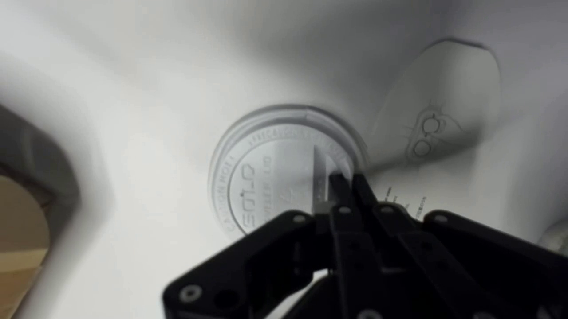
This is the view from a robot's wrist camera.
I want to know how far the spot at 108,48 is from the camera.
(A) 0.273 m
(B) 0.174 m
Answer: B
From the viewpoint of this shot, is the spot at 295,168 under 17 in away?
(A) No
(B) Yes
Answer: B
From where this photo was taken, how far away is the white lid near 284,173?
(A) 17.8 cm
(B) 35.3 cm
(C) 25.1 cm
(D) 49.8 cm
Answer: A
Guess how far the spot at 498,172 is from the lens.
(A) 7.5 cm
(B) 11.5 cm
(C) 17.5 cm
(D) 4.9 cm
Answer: C
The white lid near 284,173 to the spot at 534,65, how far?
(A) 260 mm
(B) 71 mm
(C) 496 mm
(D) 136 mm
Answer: D
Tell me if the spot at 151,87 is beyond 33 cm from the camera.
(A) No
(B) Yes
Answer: A
